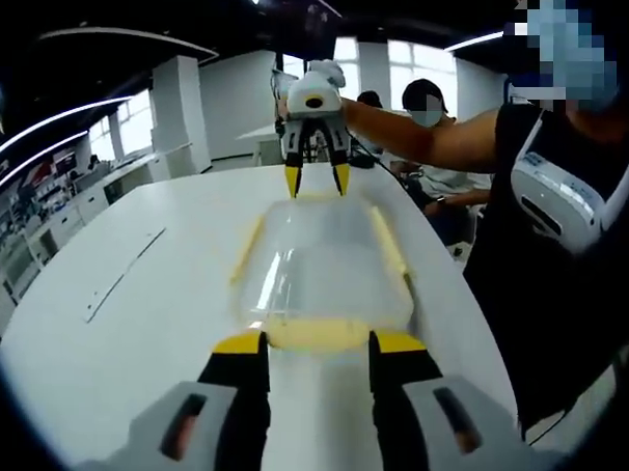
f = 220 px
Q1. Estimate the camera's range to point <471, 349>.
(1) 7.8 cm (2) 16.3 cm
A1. 2

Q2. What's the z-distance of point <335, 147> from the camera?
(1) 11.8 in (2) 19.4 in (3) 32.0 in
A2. 1

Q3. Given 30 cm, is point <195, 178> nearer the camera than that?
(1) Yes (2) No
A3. 2

